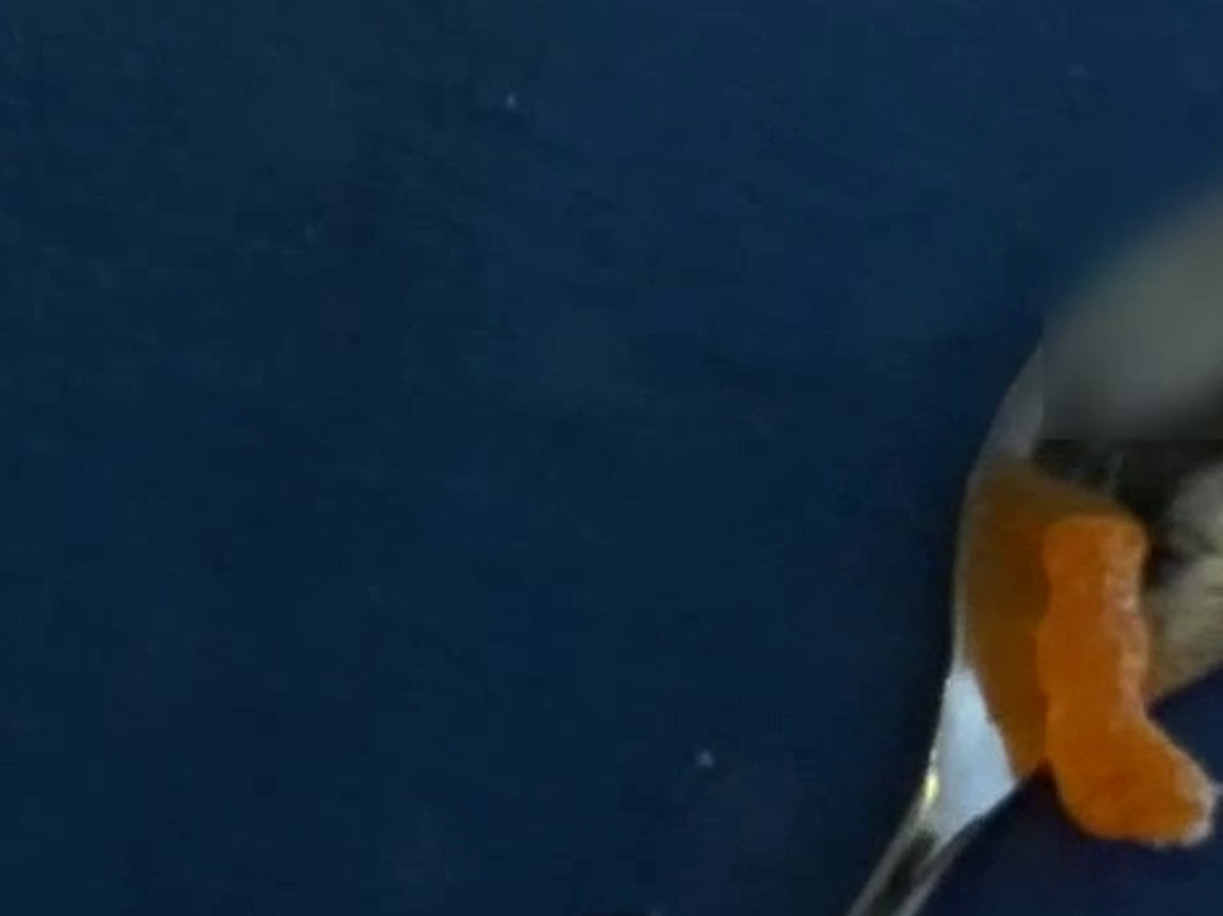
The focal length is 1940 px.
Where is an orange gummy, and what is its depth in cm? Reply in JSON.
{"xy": [1142, 795], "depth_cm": 18.3}
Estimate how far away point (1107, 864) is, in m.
0.193
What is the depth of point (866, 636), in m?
0.190
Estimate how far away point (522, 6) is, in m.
0.182
